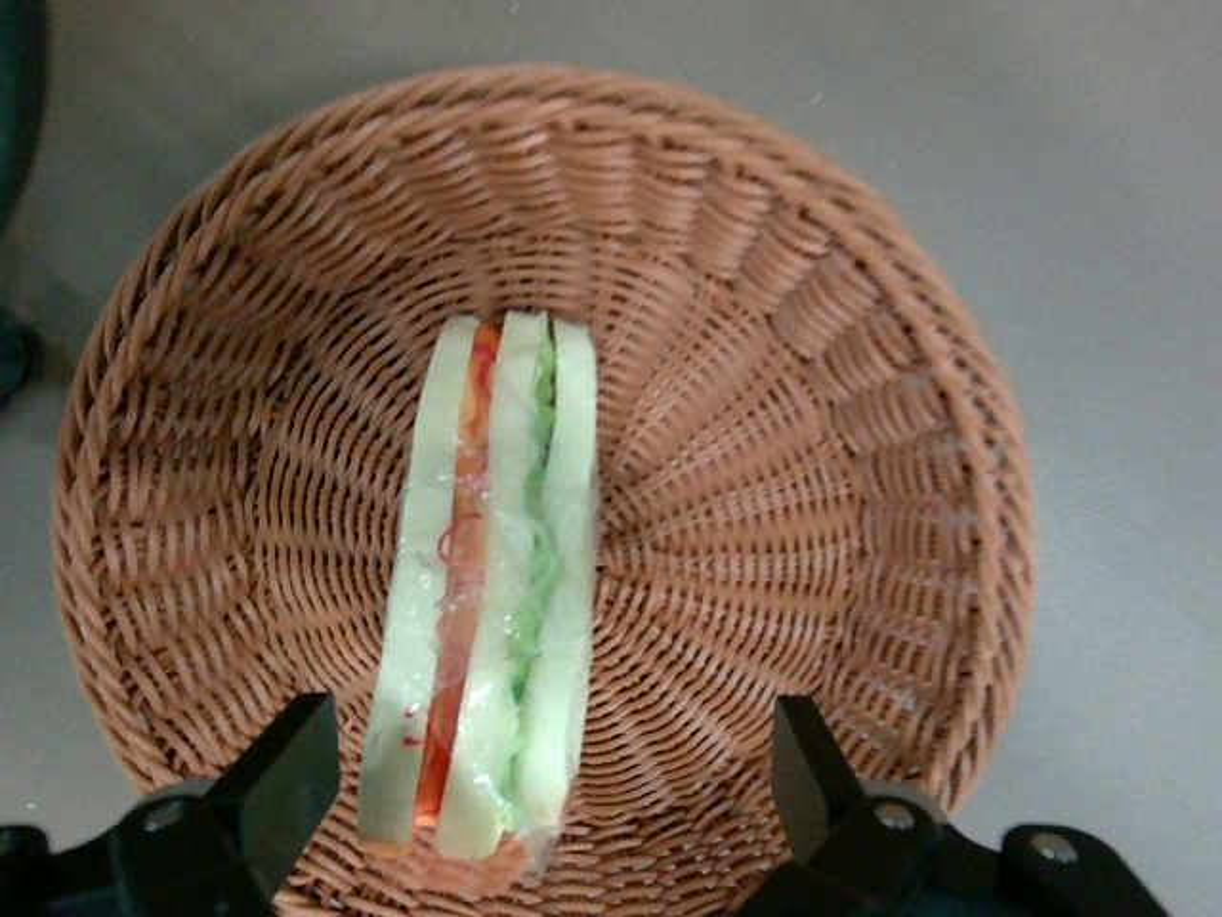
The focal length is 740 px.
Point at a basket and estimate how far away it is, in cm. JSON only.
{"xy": [816, 505], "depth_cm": 25.3}
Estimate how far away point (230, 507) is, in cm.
26.0
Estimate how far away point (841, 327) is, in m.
0.223
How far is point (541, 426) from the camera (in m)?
0.210
